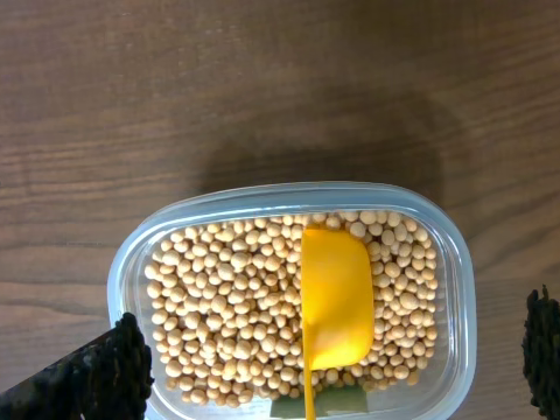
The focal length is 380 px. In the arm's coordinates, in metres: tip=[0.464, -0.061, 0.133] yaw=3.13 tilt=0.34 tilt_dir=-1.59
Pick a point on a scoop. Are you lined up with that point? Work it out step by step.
Scoop: at (336, 273)
Where the gripper would land: (324, 274)
Offset right in the image ≈ 0.005 m
Offset up in the image ≈ 0.000 m
Image right, in the arm's axes = (cos(yaw), sin(yaw)) = (cos(3.13), sin(3.13)) = (-1.000, 0.012)
Image up, in the arm's axes = (-sin(yaw), cos(yaw)) = (-0.012, -1.000)
Move = offset right × image right + offset up × image up = 0.005 × (-1.000, 0.012) + 0.000 × (-0.012, -1.000) = (-0.005, 0.000) m
Target = tip + move = (0.464, -0.061) + (-0.005, 0.000) = (0.459, -0.061) m
Length of the move = √((-0.005)² + 0.000²) = 0.005 m
Lined up (within 0.02 m)? 0.005 < 0.02, so yes
